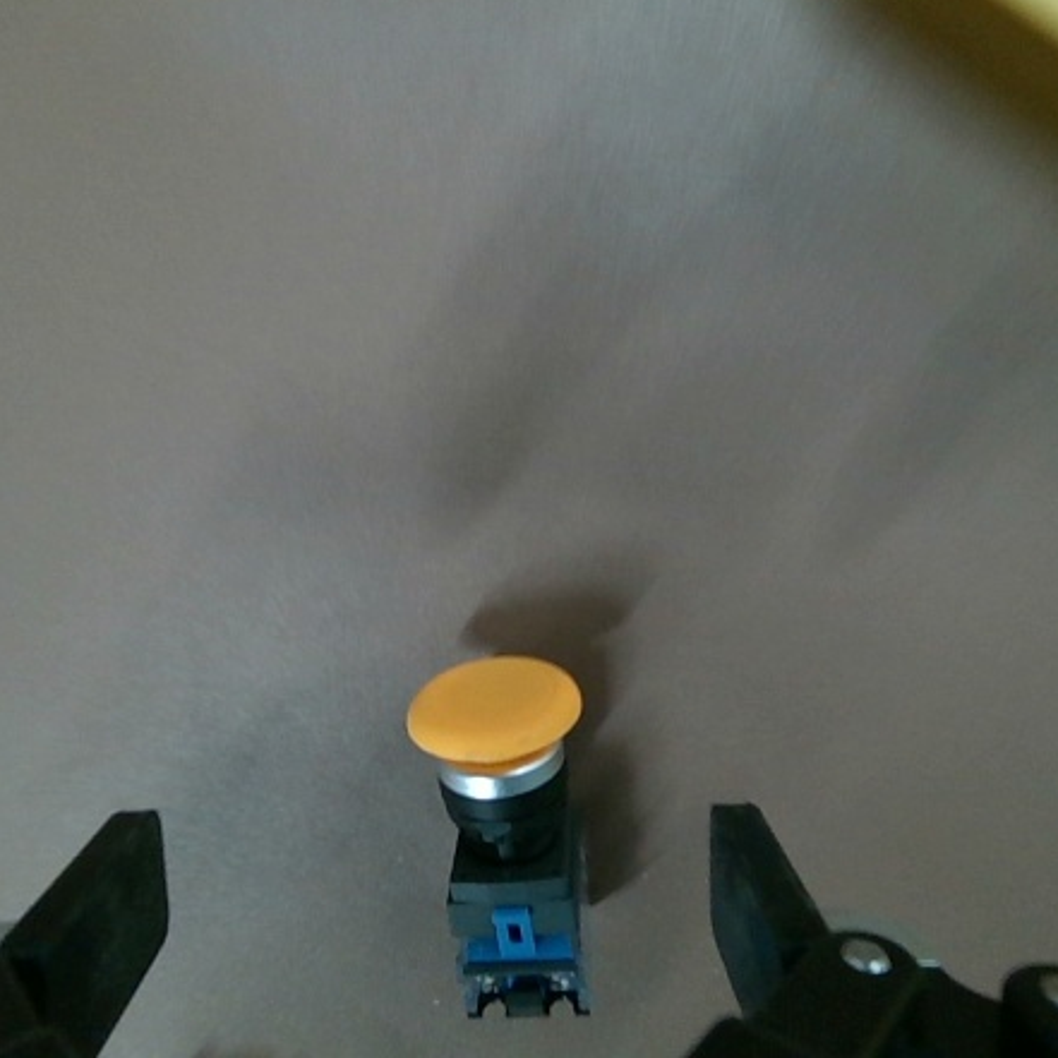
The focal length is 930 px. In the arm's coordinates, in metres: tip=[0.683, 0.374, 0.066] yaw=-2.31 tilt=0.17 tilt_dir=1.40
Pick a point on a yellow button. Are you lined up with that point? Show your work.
Yellow button: at (490, 711)
Going straight down, the gripper lands at: (460, 761)
Offset right in the image ≈ 0.004 m
Offset up in the image ≈ 0.005 m
Image right, in the arm's axes = (cos(yaw), sin(yaw)) = (cos(-2.31), sin(-2.31)) = (-0.674, -0.739)
Image up, in the arm's axes = (-sin(yaw), cos(yaw)) = (0.739, -0.674)
Move = offset right × image right + offset up × image up = 0.004 × (-0.674, -0.739) + 0.005 × (0.739, -0.674) = (0.001, -0.006) m
Goal = tip + move = (0.683, 0.374) + (0.001, -0.006) = (0.684, 0.368) m
Length of the move = √(0.001² + (-0.006)²) = 0.006 m
Lined up (within 0.02 m)? 0.006 < 0.02, so yes
